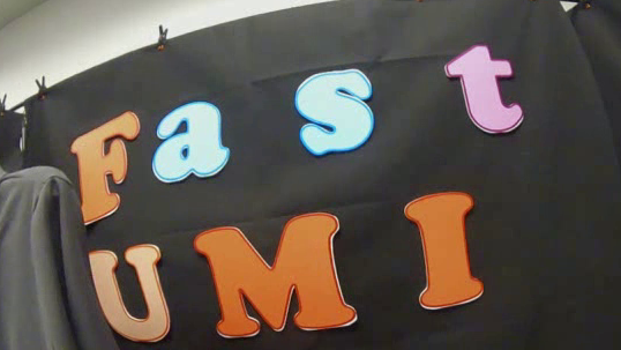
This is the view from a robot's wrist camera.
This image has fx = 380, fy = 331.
distance from camera to the spot at pixel (110, 154) (centimeters) = 106.9
the spot at pixel (365, 38) distance from lens (centimeters) = 103.1
measured depth of the spot at pixel (406, 318) (centimeters) = 86.3
Euclidean distance the spot at pixel (406, 318) to the spot at pixel (266, 194) (centimeters) = 50.8
